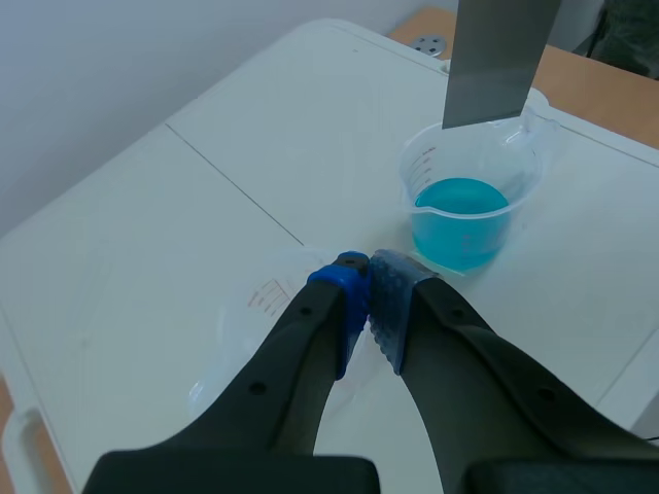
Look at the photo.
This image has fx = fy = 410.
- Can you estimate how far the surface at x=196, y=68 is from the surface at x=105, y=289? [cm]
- approximately 41 cm
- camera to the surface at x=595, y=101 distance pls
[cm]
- approximately 69 cm
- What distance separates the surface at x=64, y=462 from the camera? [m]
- approximately 0.31 m
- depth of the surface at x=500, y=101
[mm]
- approximately 217 mm
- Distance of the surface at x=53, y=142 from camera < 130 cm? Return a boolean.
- true
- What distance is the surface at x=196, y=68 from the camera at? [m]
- approximately 0.64 m
